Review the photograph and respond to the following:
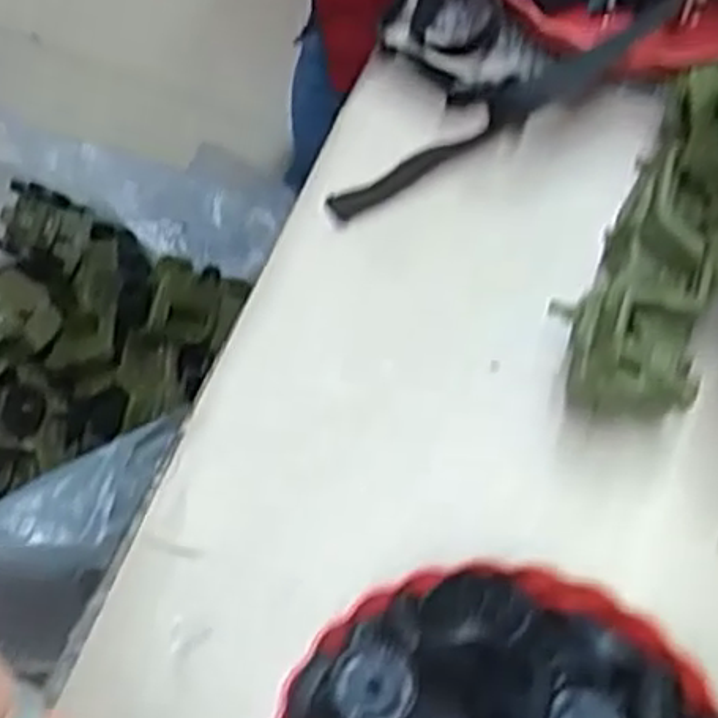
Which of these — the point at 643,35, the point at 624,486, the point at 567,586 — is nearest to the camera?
the point at 567,586

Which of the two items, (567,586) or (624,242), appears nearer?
(567,586)

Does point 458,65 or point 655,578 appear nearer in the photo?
point 655,578

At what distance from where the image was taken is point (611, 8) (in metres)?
0.79

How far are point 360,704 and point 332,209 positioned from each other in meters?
0.34

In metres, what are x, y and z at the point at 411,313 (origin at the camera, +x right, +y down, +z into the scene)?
(0.033, -0.029, 0.678)

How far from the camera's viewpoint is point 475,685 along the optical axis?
0.52 m

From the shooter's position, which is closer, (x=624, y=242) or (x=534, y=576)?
(x=534, y=576)

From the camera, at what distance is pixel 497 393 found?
656mm

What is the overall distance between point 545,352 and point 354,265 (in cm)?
13.8

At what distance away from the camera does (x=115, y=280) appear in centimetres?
105.9

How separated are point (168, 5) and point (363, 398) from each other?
1.62 metres

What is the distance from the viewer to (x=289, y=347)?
0.66 meters

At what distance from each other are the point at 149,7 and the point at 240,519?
1682 mm

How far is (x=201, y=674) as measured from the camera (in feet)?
1.85

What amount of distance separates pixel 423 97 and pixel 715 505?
1.127 feet

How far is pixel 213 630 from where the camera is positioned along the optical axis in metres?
0.57

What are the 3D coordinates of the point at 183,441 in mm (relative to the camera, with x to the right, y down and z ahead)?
(-111, 52, 617)

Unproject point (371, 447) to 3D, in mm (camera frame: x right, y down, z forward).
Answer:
(7, 57, 634)

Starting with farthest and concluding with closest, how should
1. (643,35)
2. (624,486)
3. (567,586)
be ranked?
1. (643,35)
2. (624,486)
3. (567,586)

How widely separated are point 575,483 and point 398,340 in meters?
0.14

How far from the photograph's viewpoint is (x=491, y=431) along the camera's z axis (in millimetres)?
646

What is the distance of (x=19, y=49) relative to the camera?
1.76 metres
